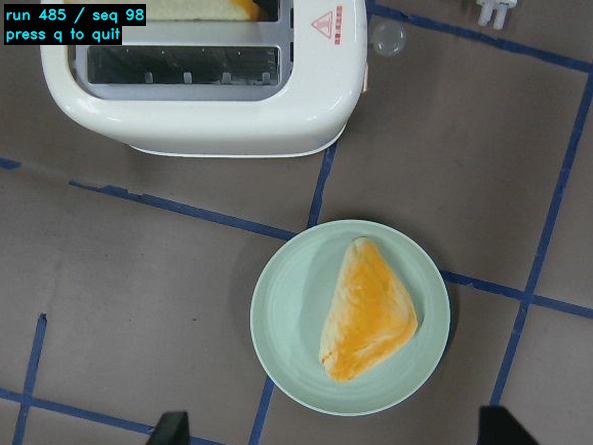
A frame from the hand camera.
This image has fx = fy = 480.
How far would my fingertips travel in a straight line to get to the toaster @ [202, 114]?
22.9 centimeters
